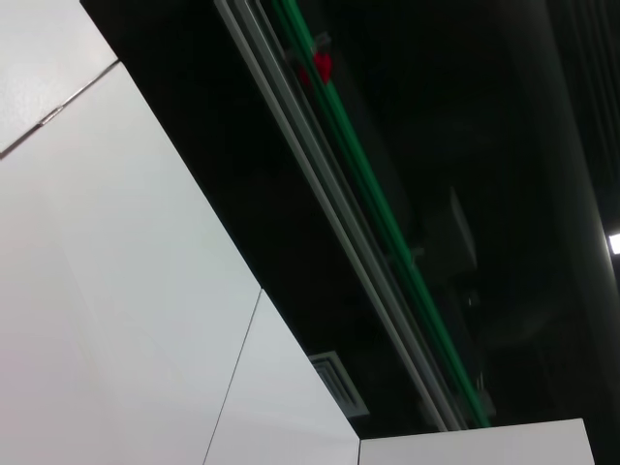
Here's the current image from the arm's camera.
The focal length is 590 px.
Camera-to-point at <276, 169> range? Measure in m. Reply in plain English. Depth: 2.54m.
I'm wondering how far the point at <276, 169> is from the point at <482, 219>. Measure in m. Reply in plain English. Estimated: 0.99m.
Can you tell how far the point at <172, 307> is from the camera? Measure in m. Reply in plain English. It's 0.75m away.
depth from camera for the point at <482, 219>
Measure in m. Reply in plain English. It's 2.75m away.
